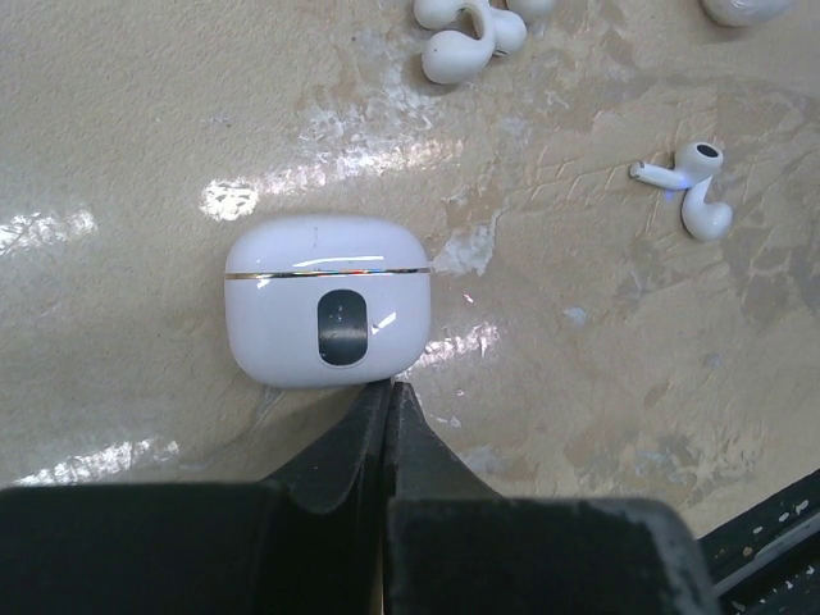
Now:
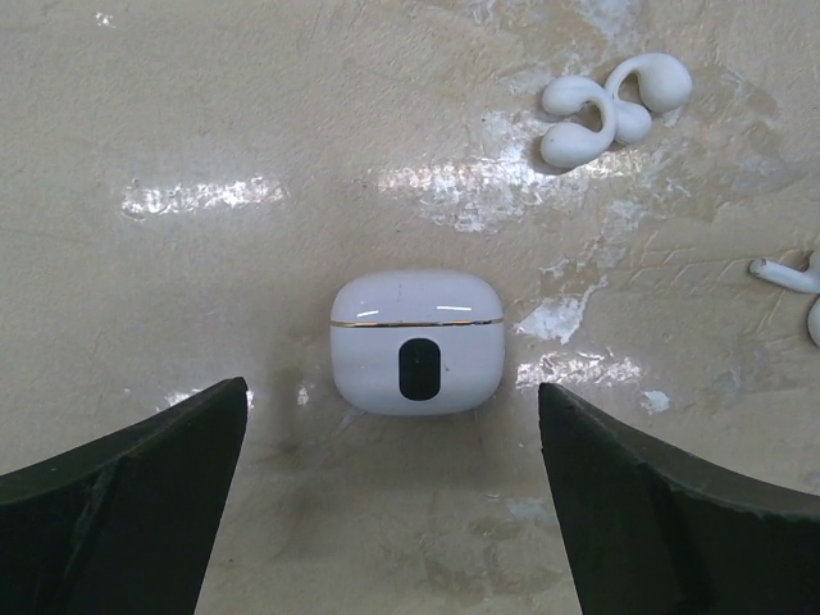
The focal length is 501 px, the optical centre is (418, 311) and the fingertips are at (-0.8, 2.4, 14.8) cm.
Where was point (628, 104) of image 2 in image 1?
[500, 11]
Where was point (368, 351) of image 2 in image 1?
[278, 308]
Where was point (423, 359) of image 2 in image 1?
[346, 315]
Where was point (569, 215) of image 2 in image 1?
[461, 138]
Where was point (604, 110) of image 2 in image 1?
[480, 17]
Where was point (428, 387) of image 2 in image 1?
[354, 348]
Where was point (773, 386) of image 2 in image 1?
[666, 282]
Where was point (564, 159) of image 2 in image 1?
[451, 70]
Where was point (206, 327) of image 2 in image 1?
[43, 334]
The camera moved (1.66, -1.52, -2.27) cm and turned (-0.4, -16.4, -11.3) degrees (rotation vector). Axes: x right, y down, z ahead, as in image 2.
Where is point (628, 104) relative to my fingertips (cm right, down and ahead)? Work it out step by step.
In image 1: (500, 11)
Lens distortion: small
With the camera's turn undone = (500, 11) rotated by (0.4, 16.4, 11.3) degrees = (727, 11)
Parallax in x = 727 - 628 = 99 px
Pixels from centre = 727 - 418 = 309 px
Depth = (focal length * move right - pixels from centre * move ahead) / parallax = (501 * 1.66 - 309 * (-2.27)) / 99 = (831.66 - (-701.43)) / 99 = 1533.09 / 99 = 15.5 cm
Right of the camera = (x - centre x) * depth / focal length = (628 - 418) * 15.5 / 501 = 6.5 cm
Down from the camera = (y - centre y) * depth / focal length = (104 - 311) * 15.5 / 501 = -6.4 cm
Offset = (right, down, depth) - fingertips = (6.5, -6.4, 15.5) - (-0.8, 2.4, 14.8) = (7.3, -8.8, 0.7) cm
Between the fingers? no
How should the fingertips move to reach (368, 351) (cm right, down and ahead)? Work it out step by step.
In image 1: (278, 308)
Lens distortion: small
With the camera's turn undone = (278, 308) rotated by (0.4, 16.4, 11.3) degrees = (427, 292)
Parallax in x = 427 - 368 = 59 px
Pixels from centre = 427 - 418 = 9 px
Depth = (focal length * move right - pixels from centre * move ahead) / parallax = (501 * 1.66 - 9 * (-2.27)) / 59 = (831.66 - (-20.43)) / 59 = 852.09 / 59 = 14.4 cm
Right of the camera = (x - centre x) * depth / focal length = (368 - 418) * 14.4 / 501 = -1.4 cm
Down from the camera = (y - centre y) * depth / focal length = (351 - 311) * 14.4 / 501 = 1.1 cm
Offset = (right, down, depth) - fingertips = (-1.4, 1.1, 14.4) - (-0.8, 2.4, 14.8) = (-0.6, -1.3, -0.4) cm
Between the fingers? maybe
